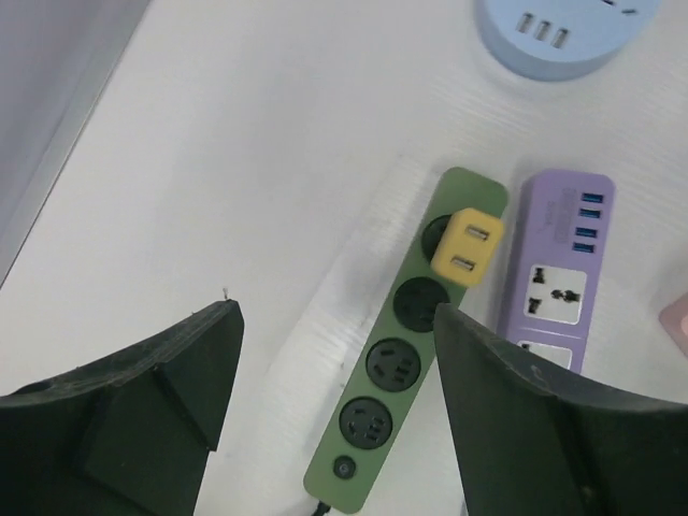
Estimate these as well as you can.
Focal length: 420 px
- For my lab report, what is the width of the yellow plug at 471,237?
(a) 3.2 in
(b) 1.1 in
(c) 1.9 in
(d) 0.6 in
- (b) 1.1 in
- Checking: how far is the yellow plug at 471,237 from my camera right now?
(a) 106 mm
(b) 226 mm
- (b) 226 mm
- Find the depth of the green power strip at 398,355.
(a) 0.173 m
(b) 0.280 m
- (b) 0.280 m
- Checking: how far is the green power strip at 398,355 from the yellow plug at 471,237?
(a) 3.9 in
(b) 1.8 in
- (a) 3.9 in
